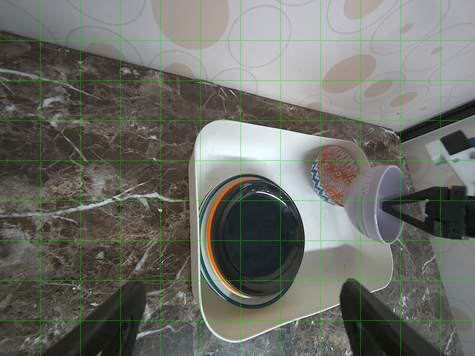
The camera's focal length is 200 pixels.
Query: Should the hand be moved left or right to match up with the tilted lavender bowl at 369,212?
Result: right
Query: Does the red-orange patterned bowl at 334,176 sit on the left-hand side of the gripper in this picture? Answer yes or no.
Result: no
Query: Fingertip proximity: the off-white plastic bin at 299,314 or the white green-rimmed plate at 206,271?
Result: the white green-rimmed plate
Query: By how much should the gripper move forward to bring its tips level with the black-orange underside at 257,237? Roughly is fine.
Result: 165 mm
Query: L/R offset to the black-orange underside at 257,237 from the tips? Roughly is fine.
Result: 25 mm right
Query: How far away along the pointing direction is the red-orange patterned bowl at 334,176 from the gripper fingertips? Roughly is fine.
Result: 285 mm
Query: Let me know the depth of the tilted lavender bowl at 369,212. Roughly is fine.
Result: 293 mm
